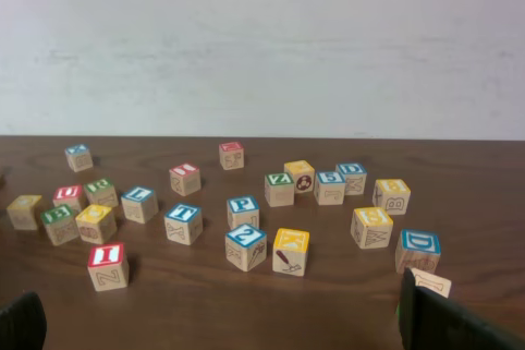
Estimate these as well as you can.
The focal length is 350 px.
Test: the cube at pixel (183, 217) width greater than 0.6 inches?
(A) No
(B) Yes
(B) Yes
